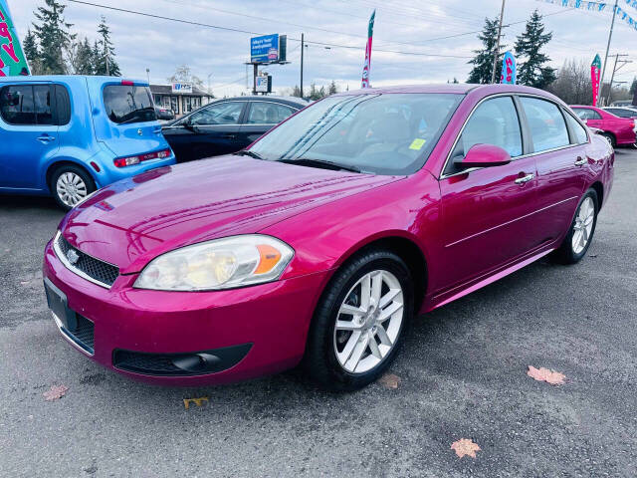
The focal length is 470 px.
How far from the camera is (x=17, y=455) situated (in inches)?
75.3

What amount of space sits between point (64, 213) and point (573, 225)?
5.81m

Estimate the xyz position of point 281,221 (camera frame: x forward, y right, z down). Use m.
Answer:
(2.02, -0.16, -0.07)

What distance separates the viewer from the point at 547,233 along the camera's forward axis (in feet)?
12.0

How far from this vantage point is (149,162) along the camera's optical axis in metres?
6.04

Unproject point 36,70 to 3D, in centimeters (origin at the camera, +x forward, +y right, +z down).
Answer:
(4072, -2454, -1467)

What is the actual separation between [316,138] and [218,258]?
154 cm

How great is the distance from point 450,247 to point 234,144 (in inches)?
226

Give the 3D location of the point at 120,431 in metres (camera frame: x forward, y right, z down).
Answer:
(2.08, -0.88, 0.85)

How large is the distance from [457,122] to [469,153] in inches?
10.2

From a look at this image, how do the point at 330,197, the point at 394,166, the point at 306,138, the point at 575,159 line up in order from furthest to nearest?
the point at 575,159, the point at 306,138, the point at 394,166, the point at 330,197

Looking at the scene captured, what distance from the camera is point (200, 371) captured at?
1909 millimetres

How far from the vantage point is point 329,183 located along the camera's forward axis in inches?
96.4

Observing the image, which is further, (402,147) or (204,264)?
(402,147)

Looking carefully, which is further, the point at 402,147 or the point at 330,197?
the point at 402,147

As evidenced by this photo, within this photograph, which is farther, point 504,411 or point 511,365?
point 511,365

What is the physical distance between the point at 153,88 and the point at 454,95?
81.5 m

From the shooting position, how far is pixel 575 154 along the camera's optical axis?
386 centimetres

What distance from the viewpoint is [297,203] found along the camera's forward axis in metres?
2.18

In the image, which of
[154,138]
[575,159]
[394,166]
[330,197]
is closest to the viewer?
[330,197]

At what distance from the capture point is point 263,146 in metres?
3.47

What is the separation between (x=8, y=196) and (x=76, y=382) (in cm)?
583

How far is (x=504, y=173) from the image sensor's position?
3.00 m
